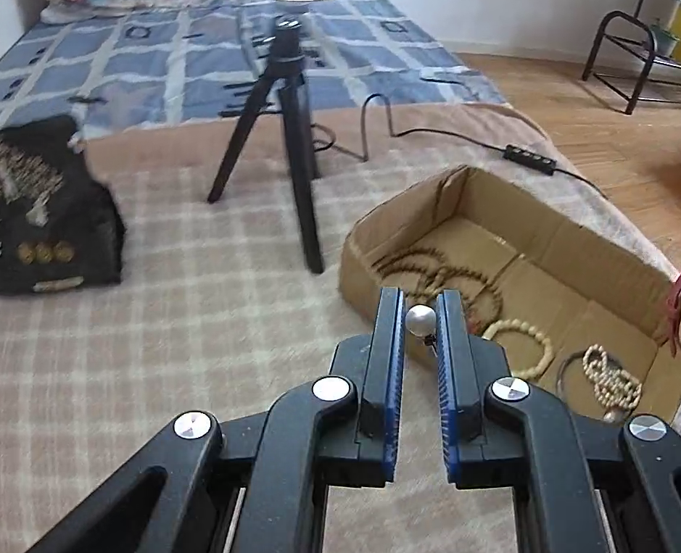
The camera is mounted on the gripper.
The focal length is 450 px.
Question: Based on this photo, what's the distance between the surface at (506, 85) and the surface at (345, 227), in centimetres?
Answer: The distance is about 143.8 centimetres.

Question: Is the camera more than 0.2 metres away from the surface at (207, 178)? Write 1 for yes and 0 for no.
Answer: 1

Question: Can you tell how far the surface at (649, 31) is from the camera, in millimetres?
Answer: Maybe 1257 millimetres.

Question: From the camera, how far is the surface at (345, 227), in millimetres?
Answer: Somewhere near 420 millimetres.

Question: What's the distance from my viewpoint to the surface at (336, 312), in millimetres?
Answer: 354 millimetres or so.

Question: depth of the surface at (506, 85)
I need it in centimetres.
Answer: It's roughly 151.9 centimetres from the lens.

